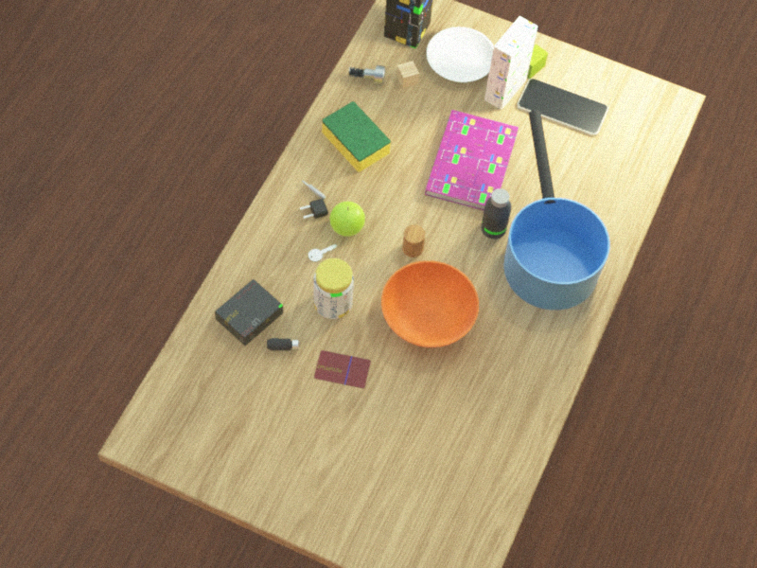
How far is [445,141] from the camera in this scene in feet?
8.30

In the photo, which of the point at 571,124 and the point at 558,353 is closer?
the point at 558,353

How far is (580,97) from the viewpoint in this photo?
260.2cm

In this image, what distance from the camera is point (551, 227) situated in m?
2.46

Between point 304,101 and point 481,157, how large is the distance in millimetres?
1122

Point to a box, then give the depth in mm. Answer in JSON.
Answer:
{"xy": [510, 62], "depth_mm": 2471}

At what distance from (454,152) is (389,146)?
4.68 inches

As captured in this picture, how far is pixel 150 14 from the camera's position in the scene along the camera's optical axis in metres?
3.67

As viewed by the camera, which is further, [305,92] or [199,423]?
[305,92]

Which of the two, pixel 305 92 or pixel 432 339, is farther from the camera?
pixel 305 92

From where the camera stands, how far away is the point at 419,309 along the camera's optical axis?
7.778 feet

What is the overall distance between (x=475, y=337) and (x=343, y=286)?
9.78 inches

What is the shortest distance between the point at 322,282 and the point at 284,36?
152.4 centimetres

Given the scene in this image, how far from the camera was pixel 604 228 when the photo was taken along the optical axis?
2.36 m

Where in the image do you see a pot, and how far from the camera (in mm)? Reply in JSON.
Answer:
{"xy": [554, 242], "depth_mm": 2447}

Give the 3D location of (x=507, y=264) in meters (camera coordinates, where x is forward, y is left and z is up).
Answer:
(2.380, -0.220, 0.033)

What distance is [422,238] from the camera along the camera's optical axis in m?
2.39

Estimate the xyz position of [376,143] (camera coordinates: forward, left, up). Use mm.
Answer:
(2494, 4, 251)

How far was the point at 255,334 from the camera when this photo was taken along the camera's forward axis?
2328 mm
